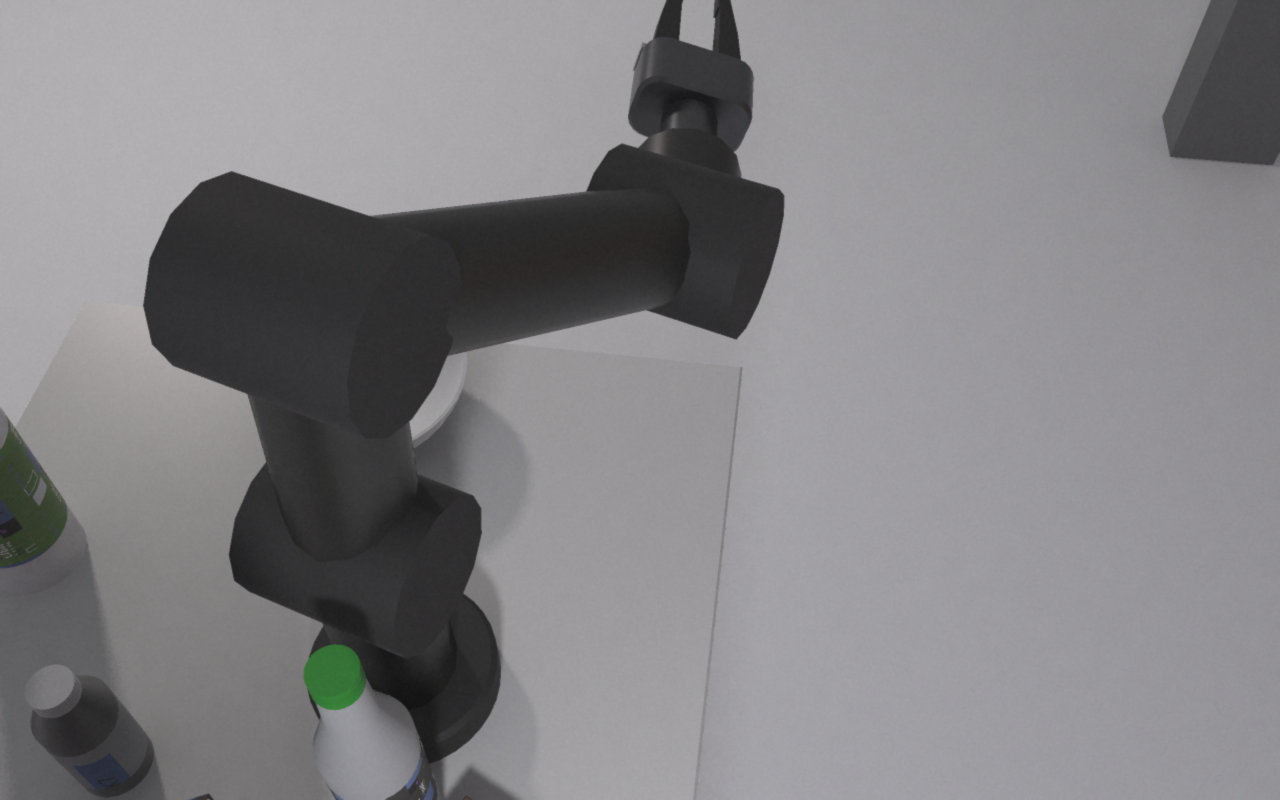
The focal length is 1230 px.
- Distance (pixel (253, 370), the bottle @ (364, 734)): 235 millimeters
- more distant of pixel (372, 654) / pixel (253, 370): pixel (372, 654)
- depth reading for the bottle @ (364, 734): 686 millimeters
- 3D dist pixel (673, 49) to pixel (51, 743): 630 millimeters
